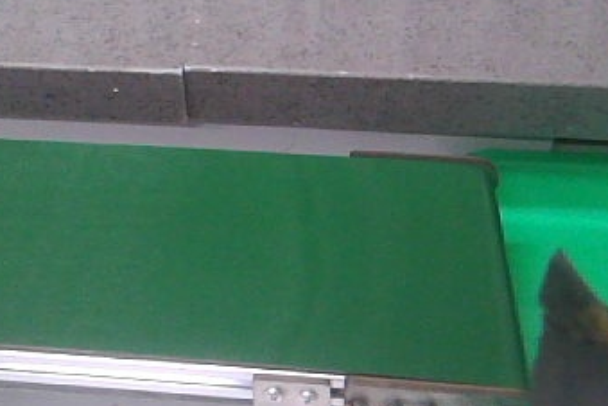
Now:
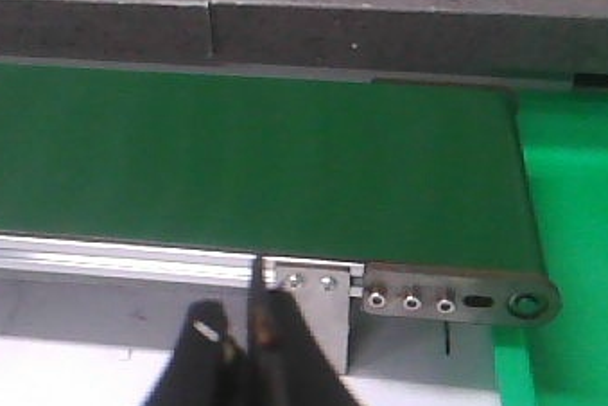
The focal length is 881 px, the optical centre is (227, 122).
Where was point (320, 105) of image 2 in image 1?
[298, 185]
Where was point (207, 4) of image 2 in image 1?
[180, 71]
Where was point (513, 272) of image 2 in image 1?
[497, 387]
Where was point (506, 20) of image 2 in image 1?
[486, 88]
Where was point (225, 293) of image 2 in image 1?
[205, 402]
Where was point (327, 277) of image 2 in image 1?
[307, 390]
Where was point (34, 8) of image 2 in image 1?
[3, 75]
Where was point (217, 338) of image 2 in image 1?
on the gripper
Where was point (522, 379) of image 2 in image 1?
out of view
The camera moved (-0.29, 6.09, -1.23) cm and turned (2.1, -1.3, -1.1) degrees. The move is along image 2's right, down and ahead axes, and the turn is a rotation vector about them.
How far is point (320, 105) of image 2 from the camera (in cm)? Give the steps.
Match in image 1: (298, 185)
Lens distortion: small
Corrected for the turn = (298, 185) rotated by (-2.1, 1.3, 1.1) degrees = (317, 219)
Disparity in y = 219 − 105 = 114 px
Pixels from centre = 219 − 122 = 97 px
Depth = (focal length × move down − pixels from centre × move ahead) / disparity = (881 × 6.09 − 97 × (-1.23)) / 114 = (5365.29 − (-119.31)) / 114 = 5484.6 / 114 = 48.1 cm
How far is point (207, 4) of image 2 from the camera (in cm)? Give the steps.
Match in image 1: (180, 71)
Lens distortion: small
Corrected for the turn = (180, 71) rotated by (-2.1, 1.3, 1.1) degrees = (201, 103)
Disparity in y = 103 − 4 = 99 px
Pixels from centre = 103 − 122 = -19 px
Depth = (focal length × move down − pixels from centre × move ahead) / disparity = (881 × 6.09 − (-19) × (-1.23)) / 99 = (5365.29 − 23.37) / 99 = 5341.92 / 99 = 54.0 cm
